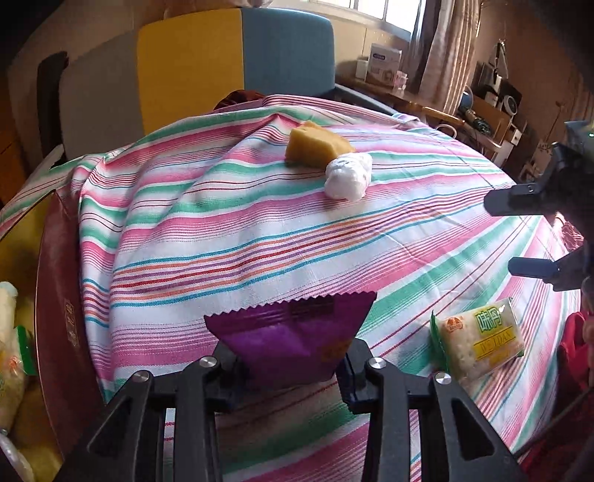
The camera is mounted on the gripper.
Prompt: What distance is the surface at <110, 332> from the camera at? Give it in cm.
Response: 9.6 cm

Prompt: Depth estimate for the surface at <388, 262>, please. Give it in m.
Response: 0.165 m

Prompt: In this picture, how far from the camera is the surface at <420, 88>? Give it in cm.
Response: 98.8 cm

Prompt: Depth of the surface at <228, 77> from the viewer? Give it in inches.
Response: 22.8 in

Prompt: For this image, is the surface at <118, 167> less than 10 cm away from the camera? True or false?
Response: False

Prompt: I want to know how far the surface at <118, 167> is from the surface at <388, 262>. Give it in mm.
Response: 339 mm

